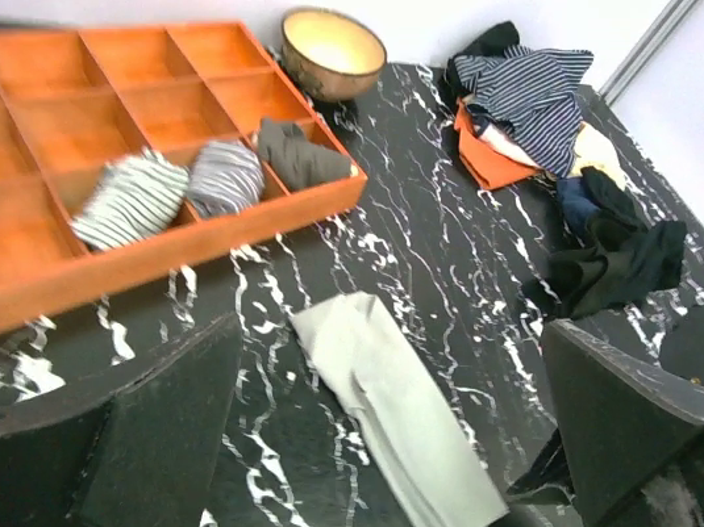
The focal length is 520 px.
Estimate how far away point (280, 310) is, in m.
0.445
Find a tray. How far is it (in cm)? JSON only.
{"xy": [73, 101], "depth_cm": 44.2}
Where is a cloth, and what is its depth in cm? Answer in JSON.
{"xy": [353, 342], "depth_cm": 44.7}
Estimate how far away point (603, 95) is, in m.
0.966
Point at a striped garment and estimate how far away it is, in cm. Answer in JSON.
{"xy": [228, 175], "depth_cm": 43.8}
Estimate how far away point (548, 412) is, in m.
0.485
